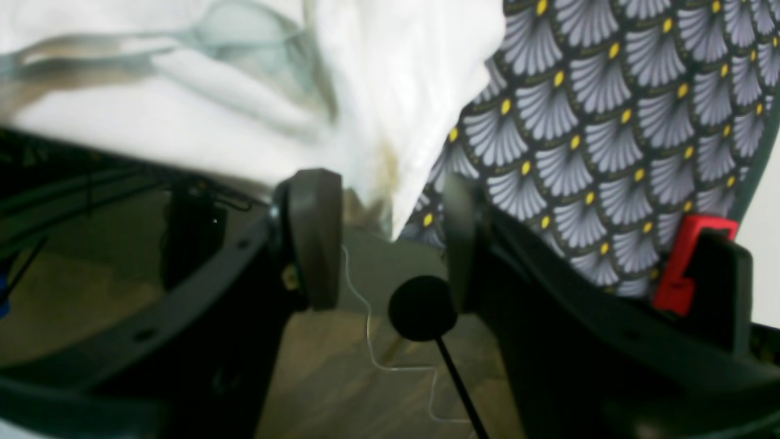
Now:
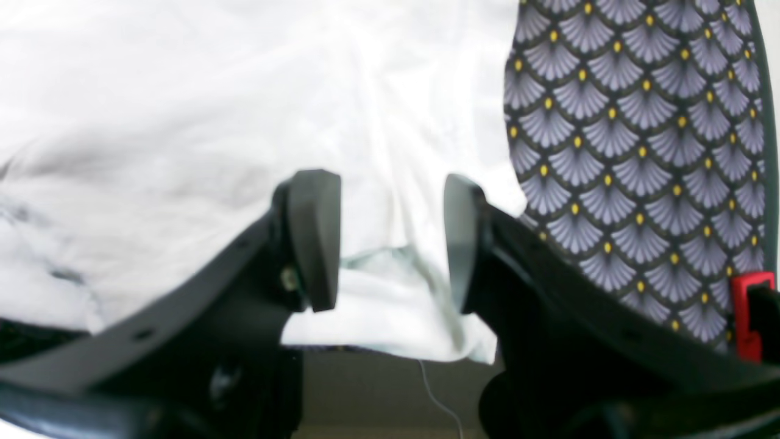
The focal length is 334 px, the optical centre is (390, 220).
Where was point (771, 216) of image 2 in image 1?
[759, 162]
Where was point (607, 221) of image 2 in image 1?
[585, 103]
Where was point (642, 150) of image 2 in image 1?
[667, 19]
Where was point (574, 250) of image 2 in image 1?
[532, 130]
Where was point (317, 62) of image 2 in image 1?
out of view
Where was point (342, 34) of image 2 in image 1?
out of view
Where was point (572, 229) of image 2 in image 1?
[540, 102]
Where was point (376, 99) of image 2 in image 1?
out of view
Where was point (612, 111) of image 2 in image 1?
out of view
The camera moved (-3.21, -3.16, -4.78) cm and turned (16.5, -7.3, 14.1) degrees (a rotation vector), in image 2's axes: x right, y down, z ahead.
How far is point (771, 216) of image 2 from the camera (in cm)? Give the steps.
Match in image 1: (759, 162)
Lens distortion: too large to triangulate
Depth by eye: about 20.0 cm
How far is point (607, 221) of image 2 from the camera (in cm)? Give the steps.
Match in image 1: (585, 103)
Lens distortion: small
Without the rotation = (585, 103) rotated by (-16.5, 7.3, -14.1) degrees = (604, 150)
Parallax in y = 150 - 221 = -71 px
Pixels from centre = 150 - 220 = -70 px
Depth = (focal length * move down - pixels from centre * move ahead) / parallax = (334 * (-3.16) - (-70) * (-4.78)) / (-71) = (-1055.44 - 334.6) / (-71) = -1390.04 / (-71) = 19.6 cm
